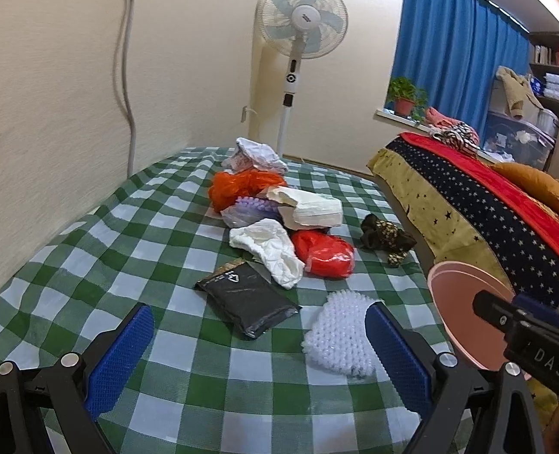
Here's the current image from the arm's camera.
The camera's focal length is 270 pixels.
From this vantage point, how far off is the green-checked table near (157,414) in m? Leave out the unit.
=> 0.131
Farther one, the white packet near (312,209) or the standing fan near (302,35)?
=> standing fan
Give me the range from the camera to the orange bag near (237,188). Give it in m. Leave out the unit.
=> 0.323
Camera distance of the dark patterned wad near (386,238) in m? Leave out the unit.
=> 0.345
Looking at this photo, what's the depth of the black pouch near (246,303) in m? Leave out the unit.
=> 0.236
Please estimate how far the spot at pixel (71,190) lies from the white packet near (312,209). Give it in m. Leave out the unit.
=> 0.307
Report the depth value at the red bag near (325,253). Give it in m. Leave out the unit.
=> 0.299
